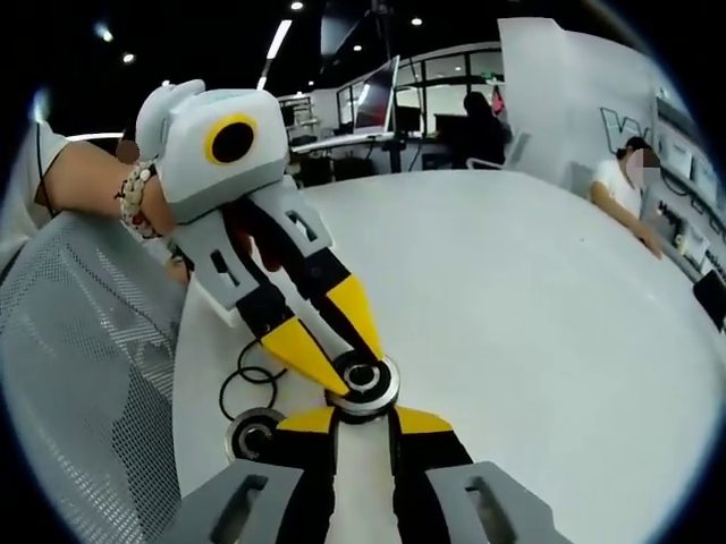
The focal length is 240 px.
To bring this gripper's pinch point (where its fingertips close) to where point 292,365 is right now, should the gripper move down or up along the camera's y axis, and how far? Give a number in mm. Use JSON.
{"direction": "up", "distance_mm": 26}

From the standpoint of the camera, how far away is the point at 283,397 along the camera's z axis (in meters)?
0.134

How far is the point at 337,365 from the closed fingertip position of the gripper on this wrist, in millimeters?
28

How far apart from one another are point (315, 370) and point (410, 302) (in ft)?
0.373

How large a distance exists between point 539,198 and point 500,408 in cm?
63.0

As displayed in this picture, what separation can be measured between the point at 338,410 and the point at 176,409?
0.125 metres

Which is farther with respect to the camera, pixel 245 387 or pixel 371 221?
pixel 371 221

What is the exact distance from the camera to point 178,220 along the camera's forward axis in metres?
0.097

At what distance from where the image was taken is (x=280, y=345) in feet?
0.342

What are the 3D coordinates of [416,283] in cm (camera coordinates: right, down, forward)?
(4.7, -0.4, 21.8)

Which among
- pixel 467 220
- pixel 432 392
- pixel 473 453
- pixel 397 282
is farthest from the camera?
pixel 467 220

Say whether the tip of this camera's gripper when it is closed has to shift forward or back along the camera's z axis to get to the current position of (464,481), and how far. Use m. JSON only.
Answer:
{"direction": "back", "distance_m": 0.079}

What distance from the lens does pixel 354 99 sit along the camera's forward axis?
3930mm

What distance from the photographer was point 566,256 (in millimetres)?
256

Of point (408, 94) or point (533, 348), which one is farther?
point (408, 94)

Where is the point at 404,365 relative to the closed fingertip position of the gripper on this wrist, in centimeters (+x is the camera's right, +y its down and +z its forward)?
(2.1, -1.1, 2.5)

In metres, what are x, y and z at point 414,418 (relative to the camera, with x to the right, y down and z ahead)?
(0.021, 0.056, 0.091)

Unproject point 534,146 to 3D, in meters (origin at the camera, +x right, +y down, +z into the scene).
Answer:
(1.528, -1.286, 1.483)

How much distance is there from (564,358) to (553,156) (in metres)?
2.317

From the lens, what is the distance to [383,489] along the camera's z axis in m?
0.089

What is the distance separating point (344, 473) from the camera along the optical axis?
0.097m

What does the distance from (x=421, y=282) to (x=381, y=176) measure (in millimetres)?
480

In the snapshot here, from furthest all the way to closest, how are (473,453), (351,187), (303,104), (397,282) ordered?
(303,104)
(351,187)
(397,282)
(473,453)

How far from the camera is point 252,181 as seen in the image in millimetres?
115

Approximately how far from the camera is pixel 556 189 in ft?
2.150

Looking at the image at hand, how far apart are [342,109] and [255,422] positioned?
5.763m

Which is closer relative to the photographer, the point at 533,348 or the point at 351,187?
the point at 533,348
